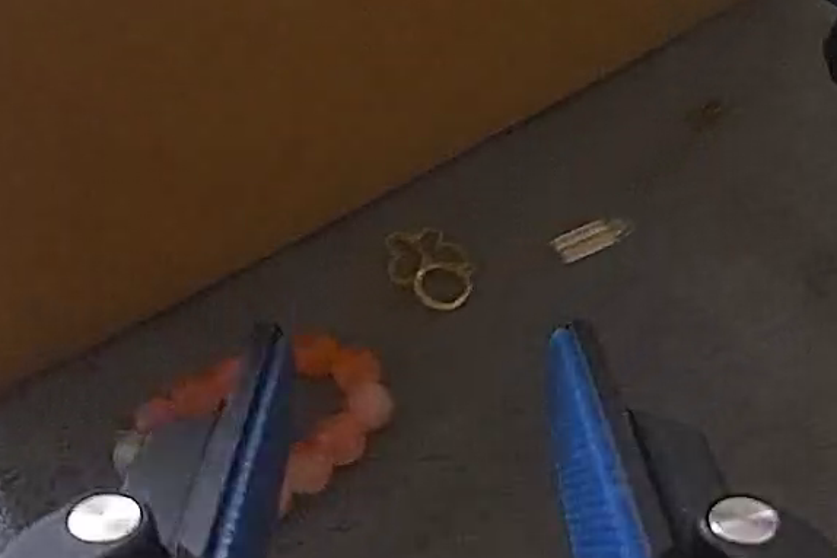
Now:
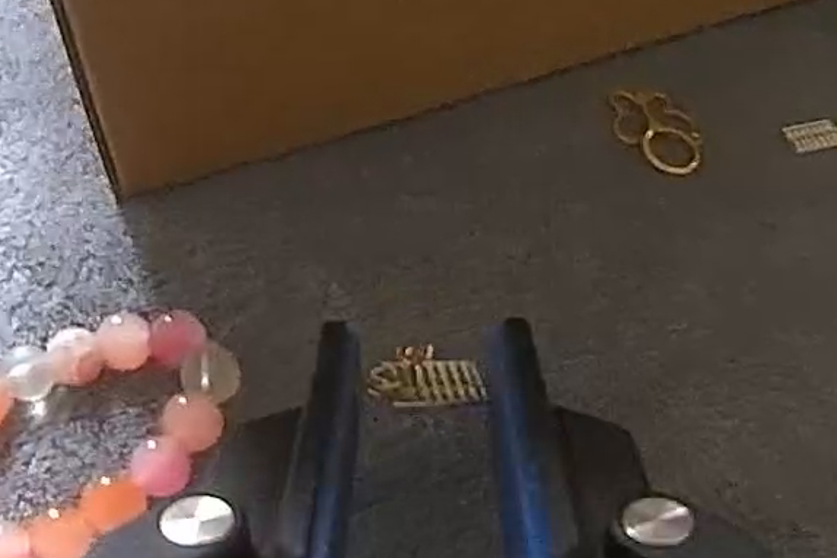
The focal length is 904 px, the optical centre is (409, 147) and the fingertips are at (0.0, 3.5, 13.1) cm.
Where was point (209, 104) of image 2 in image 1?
[17, 317]
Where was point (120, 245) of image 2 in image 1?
out of view
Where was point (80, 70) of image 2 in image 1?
out of view
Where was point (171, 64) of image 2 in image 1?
out of view
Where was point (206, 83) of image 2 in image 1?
[9, 300]
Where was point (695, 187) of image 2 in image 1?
[469, 317]
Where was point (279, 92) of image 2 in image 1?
[77, 296]
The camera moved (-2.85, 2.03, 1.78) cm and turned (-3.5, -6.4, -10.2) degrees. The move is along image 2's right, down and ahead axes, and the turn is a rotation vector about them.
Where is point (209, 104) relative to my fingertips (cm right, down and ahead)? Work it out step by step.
In image 1: (17, 317)
Lens distortion: too large to triangulate
Estimated depth ≈ 16.7 cm
Right of the camera = (x - centre x) · depth / focal length = (209 - 409) · 16.7 / 904 = -3.7 cm
Down from the camera = (y - centre y) · depth / focal length = (104 - 147) · 16.7 / 904 = -0.8 cm
From the fingertips = (right, down, depth) - fingertips = (-3.7, -0.8, 16.7) - (0.0, 3.5, 13.1) = (-3.7, -4.3, 3.6) cm
Would closing now pinch that exact spot? no
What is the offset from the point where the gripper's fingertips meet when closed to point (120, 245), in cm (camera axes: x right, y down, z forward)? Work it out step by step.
In image 1: out of view, so can't triangulate
Estimated depth ≈ 16.5 cm
Right of the camera ≈ -5.5 cm
Down from the camera ≈ 1.9 cm
From the fingertips = (right, down, depth) - fingertips = (-5.5, 1.9, 16.5) - (0.0, 3.5, 13.1) = (-5.5, -1.6, 3.4) cm
Would closing now pinch that exact spot? no
